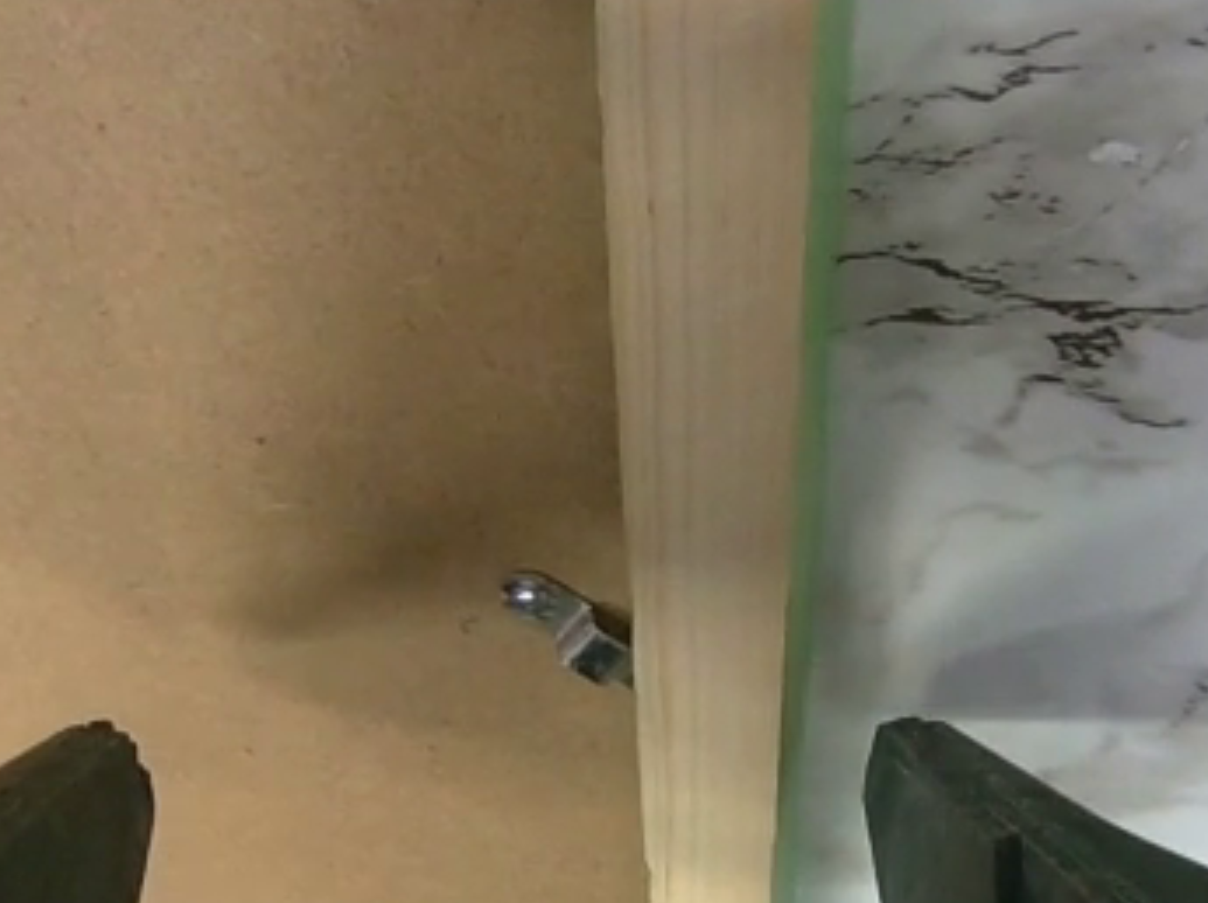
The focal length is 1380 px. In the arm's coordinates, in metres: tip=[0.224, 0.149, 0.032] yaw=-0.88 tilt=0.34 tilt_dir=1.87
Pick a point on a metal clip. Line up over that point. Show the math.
Metal clip: pixel (589, 631)
Going straight down, the gripper lands at: (543, 671)
Gap right in the image ≈ 0.005 m
Gap up in the image ≈ 0.009 m
Image right, in the arm's axes = (cos(yaw), sin(yaw)) = (cos(-0.88), sin(-0.88)) = (0.637, -0.771)
Image up, in the arm's axes = (-sin(yaw), cos(yaw)) = (0.771, 0.637)
Move = gap right * image right + gap up * image up = 0.005 * (0.637, -0.771) + 0.009 * (0.771, 0.637) = (0.010, 0.002) m
Target = tip + move = (0.224, 0.149) + (0.010, 0.002) = (0.234, 0.151) m
Distance to move = sqrt(0.010^2 + 0.002^2) = 0.010 m
Already lined up (within 0.02 m)? 0.010 < 0.02, so yes
